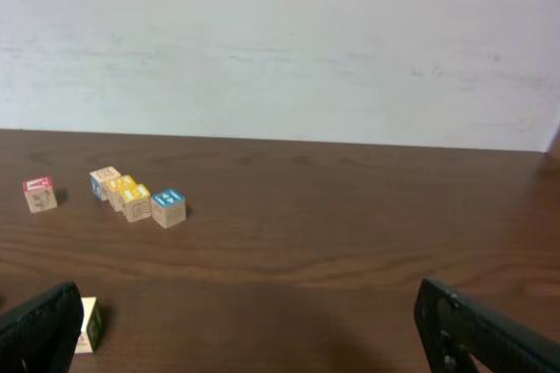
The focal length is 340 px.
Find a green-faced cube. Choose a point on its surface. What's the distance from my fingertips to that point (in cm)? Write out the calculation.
Where the fingertips would meet: pixel (240, 309), depth ≈ 9.5 cm
Green-faced cube: pixel (93, 323), depth ≈ 25.4 cm
Ahead = object depth - fingertip depth = 25.4 - 9.5 = 15.9 cm
Right of the fingertips ≈ -11.2 cm
Down from the fingertips ≈ 7.0 cm
Total distance = √(ahead² + right² + down²) = √(15.9² + (-11.2)² + 7.0²) = 20.7 cm
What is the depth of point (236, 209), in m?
0.420
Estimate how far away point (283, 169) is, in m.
0.513
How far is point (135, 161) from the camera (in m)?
0.516
